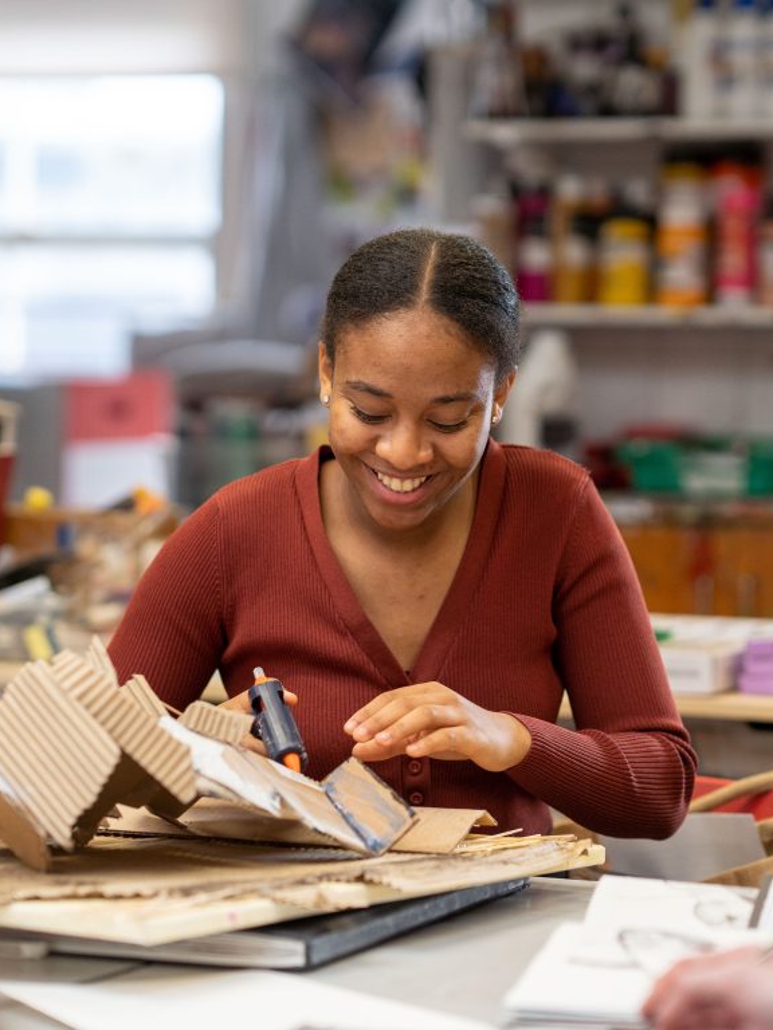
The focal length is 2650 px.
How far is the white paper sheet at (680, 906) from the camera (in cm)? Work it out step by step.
Edges: (590, 898), (753, 911)
True span ≈ 10.5 cm
Span in the image = √((753 - 590)² + (911 - 898)²) = 164 px
Depth = focal length · true span / span in the image = 2650 · 10.5 / 164 = 169.7 cm
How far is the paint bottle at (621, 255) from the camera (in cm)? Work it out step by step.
Edges: (626, 215), (622, 307)
True span ≈ 13.9 cm
Span in the image = √((626 - 622)² + (307 - 215)²) = 92 px
Depth = focal length · true span / span in the image = 2650 · 13.9 / 92 = 400.4 cm
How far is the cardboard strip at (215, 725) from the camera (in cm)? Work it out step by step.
Edges: (177, 718), (249, 740)
True span ≈ 4.9 cm
Span in the image = √((249 - 177)² + (740 - 718)²) = 75 px
Depth = focal length · true span / span in the image = 2650 · 4.9 / 75 = 173.1 cm
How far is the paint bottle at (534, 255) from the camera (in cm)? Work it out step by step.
Edges: (534, 219), (534, 302)
True span ≈ 12.8 cm
Span in the image = 302 - 219 = 83 px
Depth = focal length · true span / span in the image = 2650 · 12.8 / 83 = 408.7 cm
